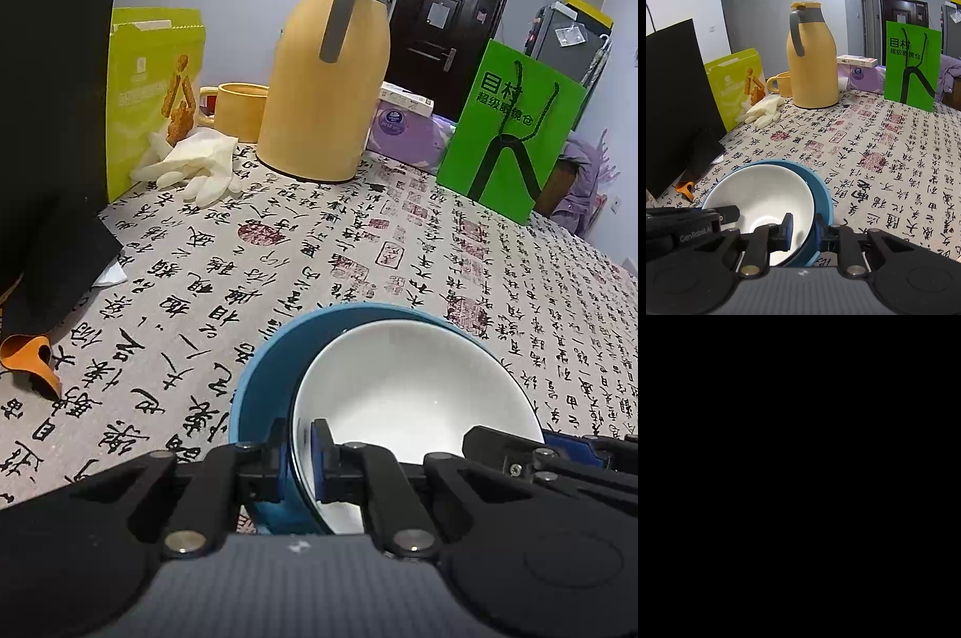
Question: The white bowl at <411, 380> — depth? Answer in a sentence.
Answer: Relative to the camera, the white bowl at <411, 380> sits at a depth of 0.191 m.

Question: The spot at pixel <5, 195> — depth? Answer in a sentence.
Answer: Relative to the camera, the spot at pixel <5, 195> sits at a depth of 0.205 m.

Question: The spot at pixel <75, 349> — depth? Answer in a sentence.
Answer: Relative to the camera, the spot at pixel <75, 349> sits at a depth of 0.226 m.

